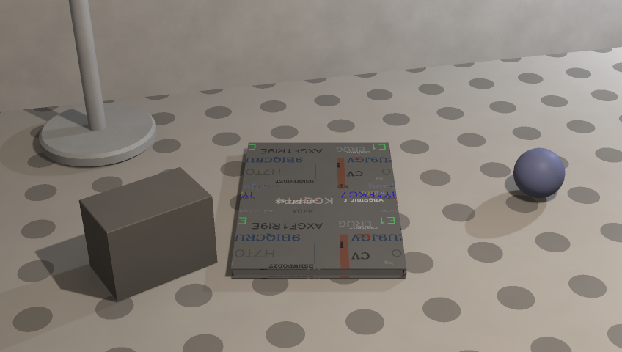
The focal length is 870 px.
For the ball seen at 539,172, the width is 4.2 centimeters.
Width-wise, the block seen at 149,232 comes in at 10.0 centimeters.
The book seen at 318,213 is at a depth of 71.8 centimeters.
Between the block seen at 149,232 and the ball seen at 539,172, the one lying at greater depth is the ball.
